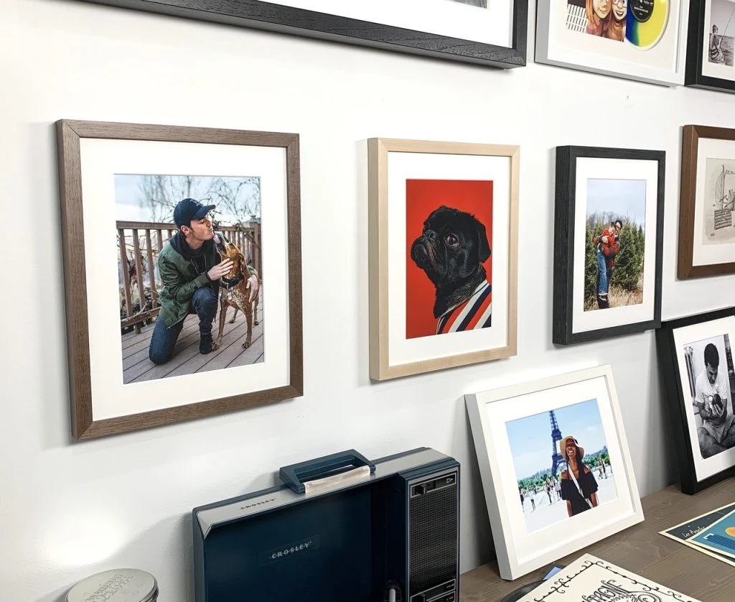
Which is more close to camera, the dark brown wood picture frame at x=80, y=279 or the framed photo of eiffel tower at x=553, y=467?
dark brown wood picture frame
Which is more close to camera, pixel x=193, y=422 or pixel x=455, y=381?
pixel x=193, y=422
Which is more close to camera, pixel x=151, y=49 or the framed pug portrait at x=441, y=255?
pixel x=151, y=49
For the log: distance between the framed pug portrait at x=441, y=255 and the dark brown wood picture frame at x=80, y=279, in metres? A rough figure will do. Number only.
0.6
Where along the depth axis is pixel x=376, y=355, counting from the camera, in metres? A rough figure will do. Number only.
1.7
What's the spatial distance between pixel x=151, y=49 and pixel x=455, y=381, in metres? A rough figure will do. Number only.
0.8
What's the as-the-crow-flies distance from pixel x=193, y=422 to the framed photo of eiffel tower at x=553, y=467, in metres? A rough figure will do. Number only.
0.7
